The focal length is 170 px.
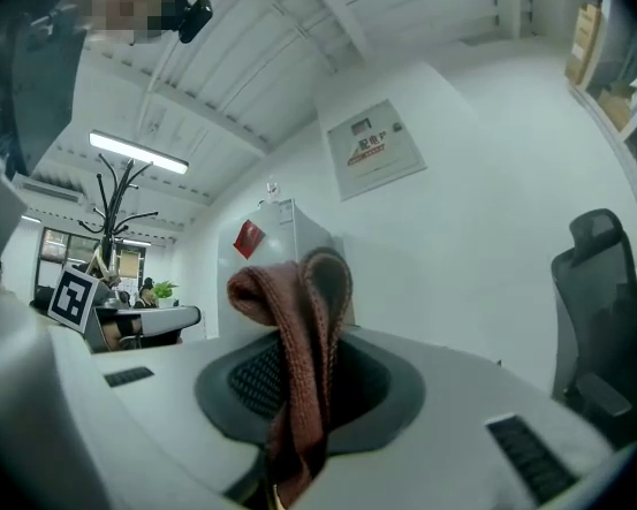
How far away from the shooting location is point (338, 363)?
0.301 feet

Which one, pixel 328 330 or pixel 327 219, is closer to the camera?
pixel 328 330

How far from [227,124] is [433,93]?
1.849 meters

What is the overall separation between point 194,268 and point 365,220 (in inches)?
127.82

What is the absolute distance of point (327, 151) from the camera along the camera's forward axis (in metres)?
1.026

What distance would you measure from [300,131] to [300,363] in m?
1.991

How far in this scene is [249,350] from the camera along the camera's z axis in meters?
0.071

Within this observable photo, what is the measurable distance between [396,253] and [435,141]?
1.970 ft

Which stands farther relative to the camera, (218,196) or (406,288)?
(218,196)

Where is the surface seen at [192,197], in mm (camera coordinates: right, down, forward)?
(-2190, -960, 2493)

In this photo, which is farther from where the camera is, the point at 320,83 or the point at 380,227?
the point at 320,83

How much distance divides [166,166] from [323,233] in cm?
186.3

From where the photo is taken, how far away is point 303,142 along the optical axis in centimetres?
148.1

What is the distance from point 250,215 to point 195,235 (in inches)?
119.86

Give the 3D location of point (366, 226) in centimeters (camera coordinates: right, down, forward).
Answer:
(24.5, -14.3, 84.9)

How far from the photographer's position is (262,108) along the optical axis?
135.7 centimetres

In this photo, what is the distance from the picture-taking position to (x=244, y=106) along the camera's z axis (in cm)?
129.0

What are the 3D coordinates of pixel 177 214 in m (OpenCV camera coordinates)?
(-3.031, -0.803, 3.027)

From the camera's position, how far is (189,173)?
2022 mm

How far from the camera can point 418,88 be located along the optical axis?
0.676 m

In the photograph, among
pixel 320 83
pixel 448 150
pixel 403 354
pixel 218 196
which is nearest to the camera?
pixel 403 354

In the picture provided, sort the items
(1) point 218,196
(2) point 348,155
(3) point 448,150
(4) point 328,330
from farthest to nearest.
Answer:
(1) point 218,196
(2) point 348,155
(3) point 448,150
(4) point 328,330

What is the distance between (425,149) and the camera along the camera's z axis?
684 mm
